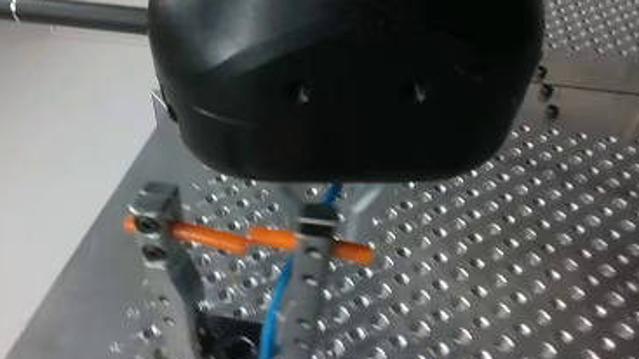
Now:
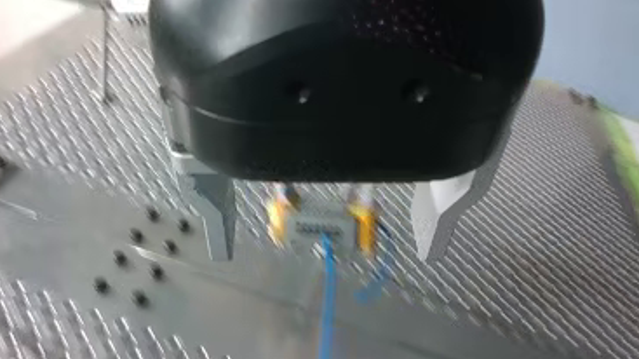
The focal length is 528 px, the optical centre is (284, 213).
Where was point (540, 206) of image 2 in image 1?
out of view
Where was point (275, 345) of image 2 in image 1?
out of view
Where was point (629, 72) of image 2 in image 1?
out of view
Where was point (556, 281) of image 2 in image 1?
out of view
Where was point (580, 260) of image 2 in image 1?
out of view
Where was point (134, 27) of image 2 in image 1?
out of view
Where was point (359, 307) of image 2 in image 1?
out of view
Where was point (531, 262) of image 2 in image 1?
out of view
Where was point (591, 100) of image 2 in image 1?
out of view
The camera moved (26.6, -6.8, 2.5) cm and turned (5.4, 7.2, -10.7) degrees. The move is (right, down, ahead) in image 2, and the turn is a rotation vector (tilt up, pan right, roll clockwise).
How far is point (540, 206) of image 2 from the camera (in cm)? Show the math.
Match in image 1: out of view, so can't triangulate
Depth by eye ~ 64.5 cm
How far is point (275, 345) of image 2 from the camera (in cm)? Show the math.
Match in image 1: out of view, so can't triangulate
Depth by eye ~ 39.8 cm
